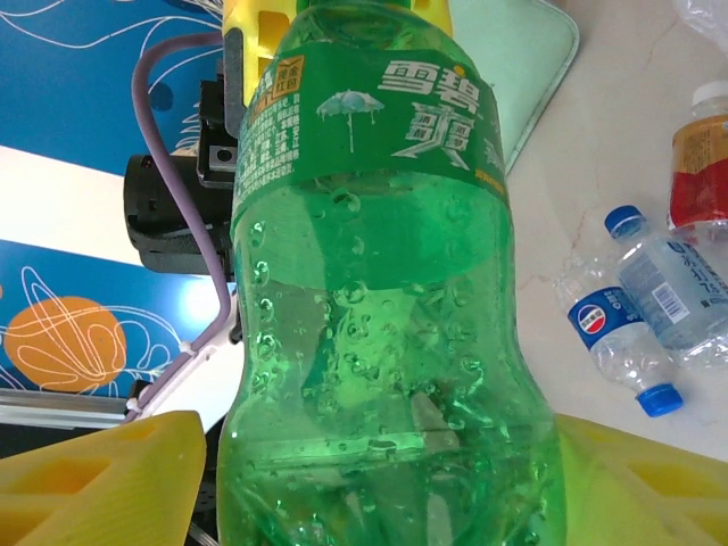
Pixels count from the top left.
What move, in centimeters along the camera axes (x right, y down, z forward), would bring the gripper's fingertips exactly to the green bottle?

(0.3, -1.0, -2.4)

